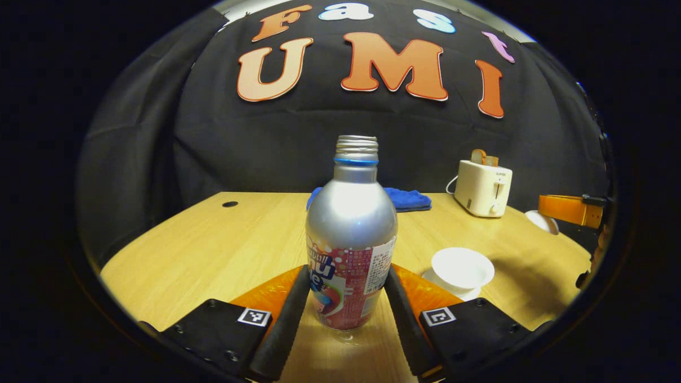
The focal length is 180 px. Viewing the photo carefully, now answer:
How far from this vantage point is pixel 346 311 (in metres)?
0.112

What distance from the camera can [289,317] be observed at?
7.6 cm

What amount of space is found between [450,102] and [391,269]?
2.270 ft

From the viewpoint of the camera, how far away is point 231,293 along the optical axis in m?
0.166

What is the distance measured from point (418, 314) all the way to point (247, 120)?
69.3 cm

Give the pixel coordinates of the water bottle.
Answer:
(350, 252)

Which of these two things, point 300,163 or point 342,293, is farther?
point 300,163

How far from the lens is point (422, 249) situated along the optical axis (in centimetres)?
28.0

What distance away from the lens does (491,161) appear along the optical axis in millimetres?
413

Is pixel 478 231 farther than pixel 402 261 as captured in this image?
Yes

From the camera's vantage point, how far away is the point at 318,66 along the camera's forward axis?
46.4 cm

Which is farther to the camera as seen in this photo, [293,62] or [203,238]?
[293,62]

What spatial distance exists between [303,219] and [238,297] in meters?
0.340

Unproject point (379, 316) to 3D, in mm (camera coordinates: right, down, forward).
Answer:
(43, 156, 149)

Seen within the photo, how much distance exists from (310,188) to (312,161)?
107mm

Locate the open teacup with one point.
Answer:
[462, 267]

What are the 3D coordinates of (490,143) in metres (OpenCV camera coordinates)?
(0.598, -0.219, 0.506)

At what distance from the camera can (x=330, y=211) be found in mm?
100

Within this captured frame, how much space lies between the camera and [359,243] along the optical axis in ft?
0.307
